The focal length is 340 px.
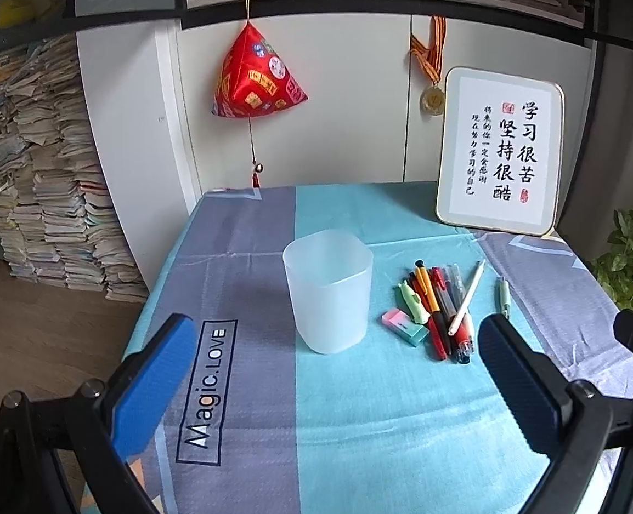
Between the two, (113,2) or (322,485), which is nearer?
(322,485)

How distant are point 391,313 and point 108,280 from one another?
3.649ft

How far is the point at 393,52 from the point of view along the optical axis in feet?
1.975

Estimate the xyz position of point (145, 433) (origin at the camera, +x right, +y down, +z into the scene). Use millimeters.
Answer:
(-47, 49, 74)

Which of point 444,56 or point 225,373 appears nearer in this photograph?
point 225,373

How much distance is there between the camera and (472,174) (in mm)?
437

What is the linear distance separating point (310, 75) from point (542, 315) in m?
0.623

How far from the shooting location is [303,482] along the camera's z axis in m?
0.214

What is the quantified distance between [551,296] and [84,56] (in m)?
0.994

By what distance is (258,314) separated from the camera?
356 mm

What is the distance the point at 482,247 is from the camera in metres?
0.419

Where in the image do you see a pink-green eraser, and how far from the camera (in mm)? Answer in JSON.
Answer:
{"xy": [405, 326], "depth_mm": 319}

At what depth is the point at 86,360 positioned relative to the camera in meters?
0.870

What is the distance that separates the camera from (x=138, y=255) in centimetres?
89.0

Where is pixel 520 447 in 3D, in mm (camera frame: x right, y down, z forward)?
(164, 166, 209)

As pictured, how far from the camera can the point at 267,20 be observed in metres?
0.563

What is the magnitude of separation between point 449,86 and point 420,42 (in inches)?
10.22

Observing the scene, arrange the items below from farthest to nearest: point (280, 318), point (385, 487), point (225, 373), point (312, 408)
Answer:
point (280, 318) > point (225, 373) > point (312, 408) > point (385, 487)

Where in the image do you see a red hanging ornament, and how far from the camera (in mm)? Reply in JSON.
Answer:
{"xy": [258, 80], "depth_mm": 536}

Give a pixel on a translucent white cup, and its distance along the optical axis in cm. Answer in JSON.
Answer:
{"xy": [328, 291], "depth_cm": 25.9}
